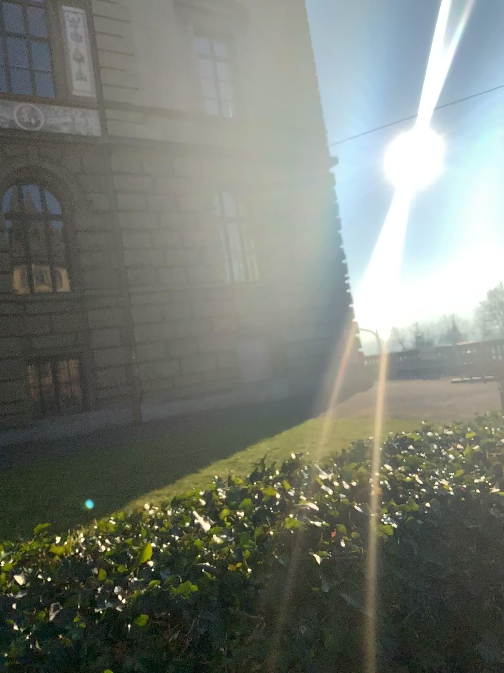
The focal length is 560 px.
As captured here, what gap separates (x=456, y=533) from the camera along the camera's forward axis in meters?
1.60

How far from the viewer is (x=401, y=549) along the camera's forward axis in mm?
1490

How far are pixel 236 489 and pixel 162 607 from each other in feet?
2.03

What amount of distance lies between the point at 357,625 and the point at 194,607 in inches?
15.1

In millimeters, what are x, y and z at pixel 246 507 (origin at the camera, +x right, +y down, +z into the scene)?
(-12, 518, 1641)

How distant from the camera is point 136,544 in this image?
1445 millimetres

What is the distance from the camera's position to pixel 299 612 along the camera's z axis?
4.27ft

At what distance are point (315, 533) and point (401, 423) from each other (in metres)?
1.11

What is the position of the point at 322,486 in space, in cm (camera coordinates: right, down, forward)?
(23, 51, 182)

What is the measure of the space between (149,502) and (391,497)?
75 centimetres

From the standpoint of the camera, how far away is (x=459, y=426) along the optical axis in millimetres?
2350

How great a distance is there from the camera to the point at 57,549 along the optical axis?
1.45m

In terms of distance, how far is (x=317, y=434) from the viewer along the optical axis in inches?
100

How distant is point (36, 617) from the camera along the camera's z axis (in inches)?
45.2

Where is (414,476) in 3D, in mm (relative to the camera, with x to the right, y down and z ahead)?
(537, 480, 1847)

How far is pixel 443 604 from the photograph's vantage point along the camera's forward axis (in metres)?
1.44
